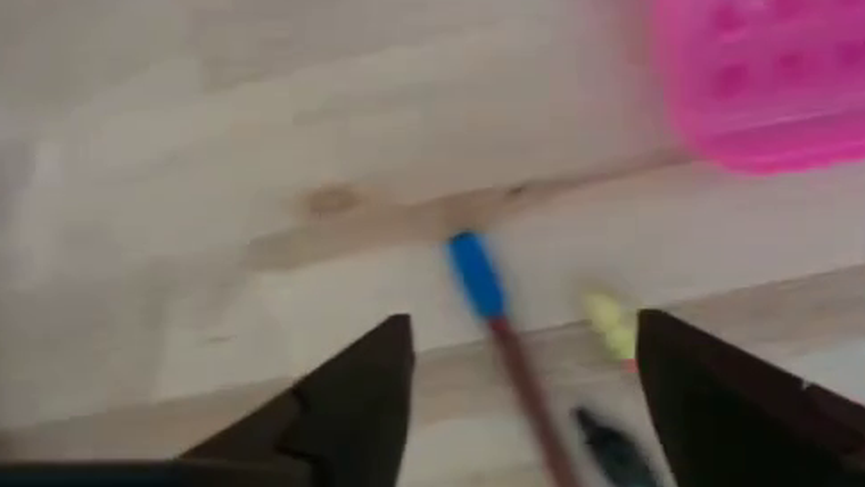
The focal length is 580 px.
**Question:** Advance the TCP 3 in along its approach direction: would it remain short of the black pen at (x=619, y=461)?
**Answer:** No.

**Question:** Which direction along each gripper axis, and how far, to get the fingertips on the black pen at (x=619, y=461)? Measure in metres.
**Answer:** In the end effector's frame, the offset from the fingertips to the black pen at (x=619, y=461) is 0.039 m to the right, 0.079 m down and 0.053 m forward.

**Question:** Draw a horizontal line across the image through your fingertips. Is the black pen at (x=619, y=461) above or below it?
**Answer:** In the image, the black pen at (x=619, y=461) is below the fingertips.

